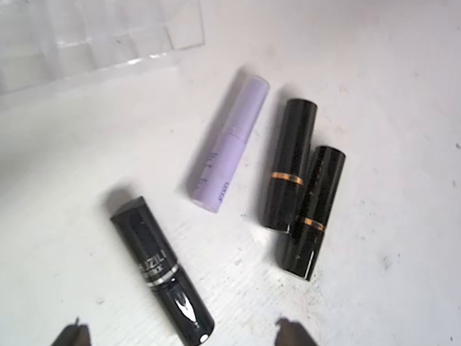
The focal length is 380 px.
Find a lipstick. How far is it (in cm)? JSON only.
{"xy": [168, 282], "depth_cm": 19.4}
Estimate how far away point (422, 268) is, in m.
0.29
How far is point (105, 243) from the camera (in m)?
0.20
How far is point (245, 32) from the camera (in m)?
0.25
